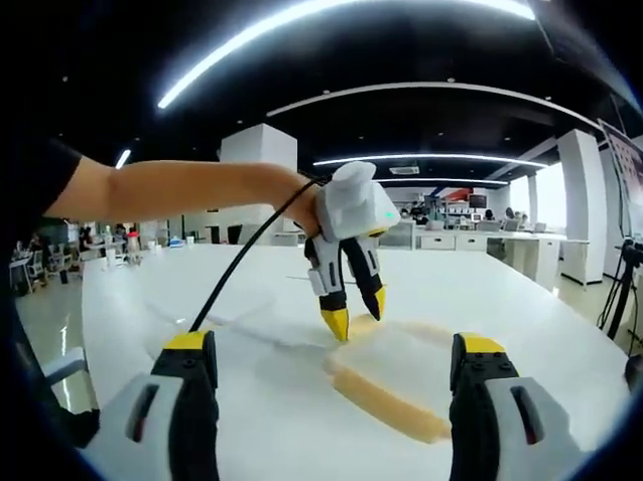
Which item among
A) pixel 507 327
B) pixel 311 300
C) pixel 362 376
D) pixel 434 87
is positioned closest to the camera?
pixel 362 376

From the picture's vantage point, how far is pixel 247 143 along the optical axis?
3.170m

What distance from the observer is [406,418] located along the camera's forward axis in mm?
120

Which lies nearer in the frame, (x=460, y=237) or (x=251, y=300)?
(x=251, y=300)

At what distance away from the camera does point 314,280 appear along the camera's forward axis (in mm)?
237

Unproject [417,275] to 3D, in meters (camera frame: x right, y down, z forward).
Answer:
(0.285, 0.103, 0.582)

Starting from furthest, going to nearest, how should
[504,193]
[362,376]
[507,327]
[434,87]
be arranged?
[504,193], [434,87], [507,327], [362,376]

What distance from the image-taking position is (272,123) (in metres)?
3.276

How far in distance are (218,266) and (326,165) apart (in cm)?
514.9

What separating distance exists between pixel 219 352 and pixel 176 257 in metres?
1.110

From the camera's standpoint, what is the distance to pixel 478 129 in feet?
9.138

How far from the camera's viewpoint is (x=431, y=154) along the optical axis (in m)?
4.326

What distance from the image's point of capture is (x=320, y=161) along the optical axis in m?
5.397

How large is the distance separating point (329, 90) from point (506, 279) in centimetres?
299.2

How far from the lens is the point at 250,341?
26.5 centimetres

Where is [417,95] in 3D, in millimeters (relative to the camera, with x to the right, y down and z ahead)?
(1344, -2113, 2306)

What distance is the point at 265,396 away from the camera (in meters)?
0.160

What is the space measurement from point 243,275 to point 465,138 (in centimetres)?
468.8

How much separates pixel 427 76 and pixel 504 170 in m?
4.379

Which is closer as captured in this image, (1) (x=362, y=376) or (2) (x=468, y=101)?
(1) (x=362, y=376)

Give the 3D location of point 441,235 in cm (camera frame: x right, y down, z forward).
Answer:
(134.4, -5.7, 212.1)

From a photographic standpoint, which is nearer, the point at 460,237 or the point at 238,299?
the point at 238,299

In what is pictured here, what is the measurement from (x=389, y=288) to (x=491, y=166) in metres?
6.230
